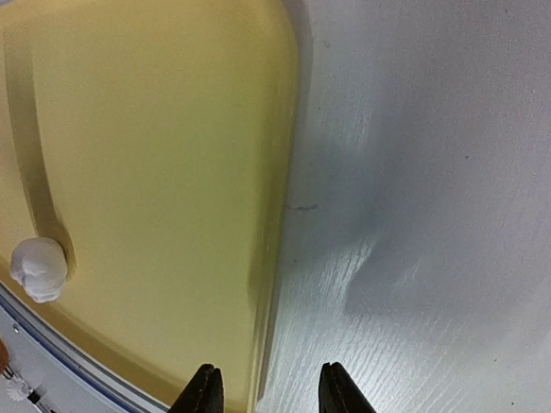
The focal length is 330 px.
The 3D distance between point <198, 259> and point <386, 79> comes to 8.9 centimeters.
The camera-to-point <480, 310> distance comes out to 8.6 centimeters.
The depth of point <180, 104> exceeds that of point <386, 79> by 2.2 centimeters.
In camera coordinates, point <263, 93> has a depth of 8.3 centimeters.
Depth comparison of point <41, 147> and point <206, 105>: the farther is point <41, 147>.
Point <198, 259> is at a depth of 11.9 centimeters.
